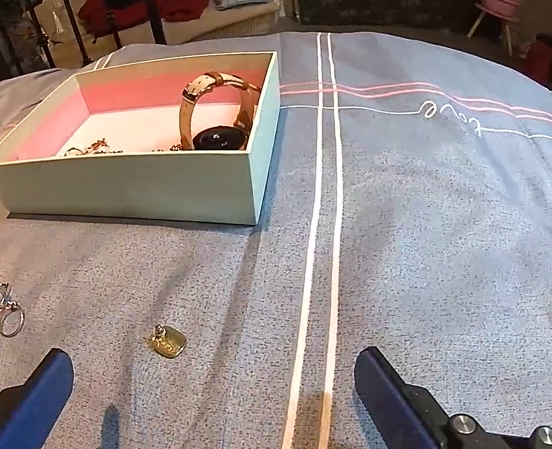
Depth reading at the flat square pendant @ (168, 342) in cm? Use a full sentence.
The photo places the flat square pendant @ (168, 342) at a depth of 14.2 centimetres.

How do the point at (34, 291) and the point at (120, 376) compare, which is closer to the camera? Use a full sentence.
Weighing the point at (34, 291) against the point at (120, 376) for camera distance, the nearer is the point at (120, 376).

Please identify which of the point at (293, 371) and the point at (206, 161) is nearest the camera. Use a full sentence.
The point at (293, 371) and the point at (206, 161) differ in depth, and the closer of them is the point at (293, 371).

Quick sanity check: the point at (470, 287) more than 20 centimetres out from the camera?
no

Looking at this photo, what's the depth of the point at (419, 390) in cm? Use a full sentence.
The depth at the point at (419, 390) is 8.3 centimetres.

